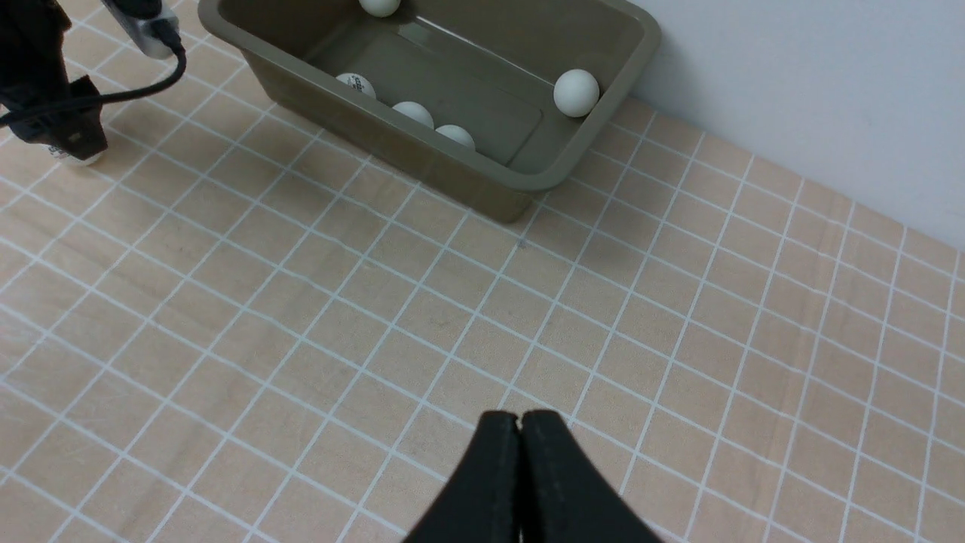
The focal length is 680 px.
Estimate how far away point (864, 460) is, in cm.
48.2
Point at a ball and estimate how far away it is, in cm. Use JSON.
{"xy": [577, 87], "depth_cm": 58.2}
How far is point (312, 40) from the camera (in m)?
0.605
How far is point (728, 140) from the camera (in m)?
0.627
